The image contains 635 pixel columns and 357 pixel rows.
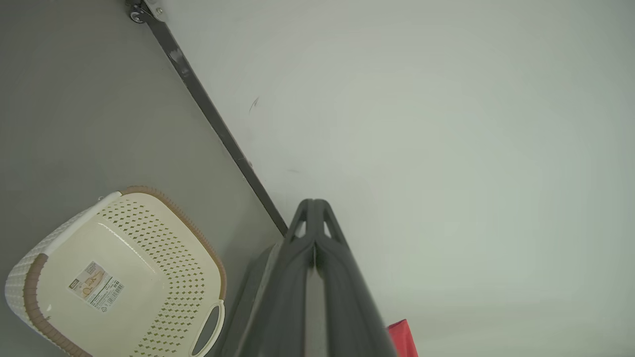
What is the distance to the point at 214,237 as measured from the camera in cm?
74.5

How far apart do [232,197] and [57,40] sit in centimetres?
58.9

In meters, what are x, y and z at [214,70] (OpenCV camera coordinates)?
(-0.302, -0.305, 0.719)

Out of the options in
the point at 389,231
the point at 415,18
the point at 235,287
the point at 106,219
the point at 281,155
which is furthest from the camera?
the point at 389,231

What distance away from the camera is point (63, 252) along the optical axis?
15.65 inches

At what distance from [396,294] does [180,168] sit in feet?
3.999

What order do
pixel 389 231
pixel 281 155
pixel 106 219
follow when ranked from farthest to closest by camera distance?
1. pixel 389 231
2. pixel 281 155
3. pixel 106 219

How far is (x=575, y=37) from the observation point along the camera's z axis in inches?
21.73

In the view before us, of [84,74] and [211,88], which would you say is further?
[211,88]

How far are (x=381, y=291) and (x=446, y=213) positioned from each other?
0.622 m

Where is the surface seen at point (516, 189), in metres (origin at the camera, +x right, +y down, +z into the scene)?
(0.686, 0.055, 0.817)

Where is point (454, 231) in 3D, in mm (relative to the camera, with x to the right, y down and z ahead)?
(556, 235, 975)

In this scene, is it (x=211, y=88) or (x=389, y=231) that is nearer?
(x=211, y=88)

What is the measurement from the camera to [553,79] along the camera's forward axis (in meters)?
0.614

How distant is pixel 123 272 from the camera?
0.478 meters

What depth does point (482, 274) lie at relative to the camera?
1.108 m

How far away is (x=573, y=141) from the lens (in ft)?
2.287

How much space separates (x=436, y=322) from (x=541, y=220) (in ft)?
2.783

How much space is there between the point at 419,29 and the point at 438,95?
0.613 feet

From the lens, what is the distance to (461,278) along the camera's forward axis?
1.150 meters

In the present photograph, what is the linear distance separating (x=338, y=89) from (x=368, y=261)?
32.30 inches

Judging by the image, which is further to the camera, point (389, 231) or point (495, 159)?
point (389, 231)

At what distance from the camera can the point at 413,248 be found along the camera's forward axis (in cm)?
107.1
